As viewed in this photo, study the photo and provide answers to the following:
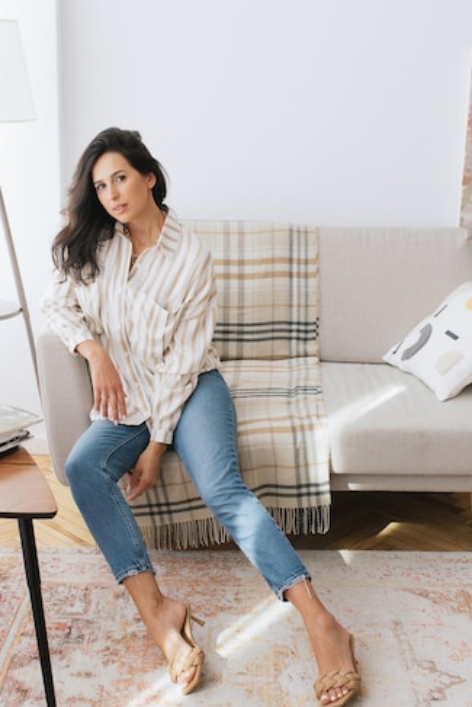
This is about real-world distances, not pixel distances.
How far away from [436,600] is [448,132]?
1.44 metres

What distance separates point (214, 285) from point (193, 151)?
31.3 inches

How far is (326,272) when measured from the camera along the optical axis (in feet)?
8.77

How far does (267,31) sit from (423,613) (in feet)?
5.64

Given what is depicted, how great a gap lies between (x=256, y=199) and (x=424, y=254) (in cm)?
56

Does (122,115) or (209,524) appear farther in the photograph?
(122,115)

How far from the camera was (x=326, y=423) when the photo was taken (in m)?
2.21

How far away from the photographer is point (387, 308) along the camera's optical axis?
2.64 metres

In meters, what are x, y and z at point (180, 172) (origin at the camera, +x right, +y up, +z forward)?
(-0.17, 0.57, 2.82)

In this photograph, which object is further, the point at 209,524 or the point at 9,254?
the point at 9,254

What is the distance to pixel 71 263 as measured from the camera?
214cm

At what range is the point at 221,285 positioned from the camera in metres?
2.63

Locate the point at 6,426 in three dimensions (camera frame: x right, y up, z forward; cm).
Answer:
(-46, -15, 180)

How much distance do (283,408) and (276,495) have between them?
23 cm

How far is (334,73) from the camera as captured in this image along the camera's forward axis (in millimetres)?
2729

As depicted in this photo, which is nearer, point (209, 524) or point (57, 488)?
point (209, 524)

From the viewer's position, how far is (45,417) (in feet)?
6.92

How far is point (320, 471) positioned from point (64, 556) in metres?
0.68

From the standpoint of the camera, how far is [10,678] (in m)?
1.80

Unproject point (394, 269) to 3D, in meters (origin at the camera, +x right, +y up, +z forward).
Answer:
(0.47, 0.25, 2.65)

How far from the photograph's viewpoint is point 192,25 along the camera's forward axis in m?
2.69
